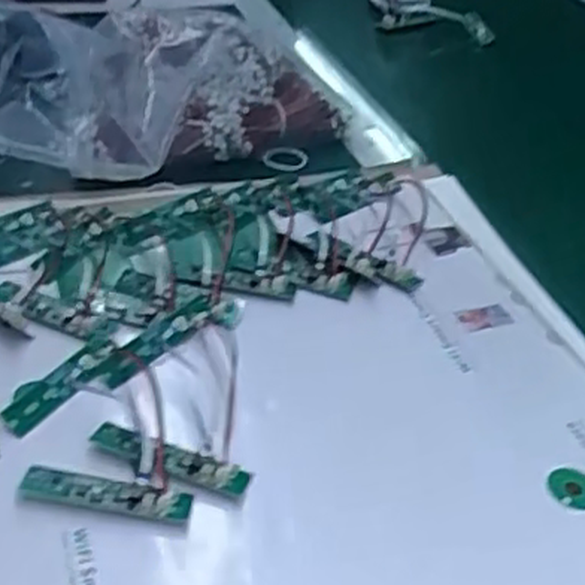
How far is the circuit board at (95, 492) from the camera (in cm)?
40.9
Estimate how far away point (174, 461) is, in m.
0.424
